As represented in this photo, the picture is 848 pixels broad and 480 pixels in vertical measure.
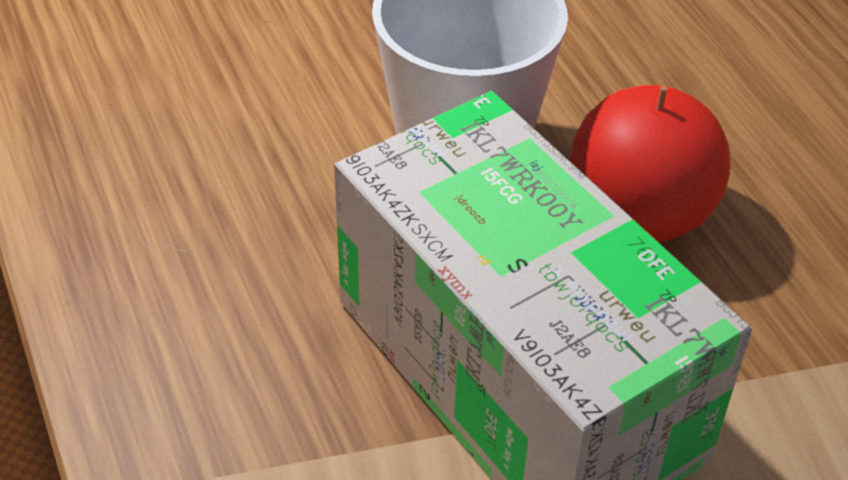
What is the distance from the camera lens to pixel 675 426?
426 mm

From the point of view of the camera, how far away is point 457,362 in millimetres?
441

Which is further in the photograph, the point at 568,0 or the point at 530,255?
the point at 568,0

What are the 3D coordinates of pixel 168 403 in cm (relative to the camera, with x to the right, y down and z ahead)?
(-9.1, 5.8, 48.1)

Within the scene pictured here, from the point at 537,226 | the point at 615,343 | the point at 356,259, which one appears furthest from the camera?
the point at 356,259

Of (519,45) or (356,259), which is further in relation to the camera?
(519,45)

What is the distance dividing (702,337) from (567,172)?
7.9 cm

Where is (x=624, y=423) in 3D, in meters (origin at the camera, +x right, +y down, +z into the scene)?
(0.059, 0.054, 0.400)

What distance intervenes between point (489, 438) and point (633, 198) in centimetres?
11.3

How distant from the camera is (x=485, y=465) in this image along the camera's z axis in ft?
1.505

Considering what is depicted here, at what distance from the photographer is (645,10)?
63.7 cm

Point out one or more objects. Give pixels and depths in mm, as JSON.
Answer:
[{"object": "box", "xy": [531, 304], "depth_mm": 417}]

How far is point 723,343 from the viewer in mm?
408

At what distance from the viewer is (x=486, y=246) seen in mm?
432

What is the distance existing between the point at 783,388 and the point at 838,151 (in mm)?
133

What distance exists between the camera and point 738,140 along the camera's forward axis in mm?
578

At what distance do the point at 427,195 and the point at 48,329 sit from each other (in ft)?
0.519

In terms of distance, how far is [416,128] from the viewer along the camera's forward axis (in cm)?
46.9
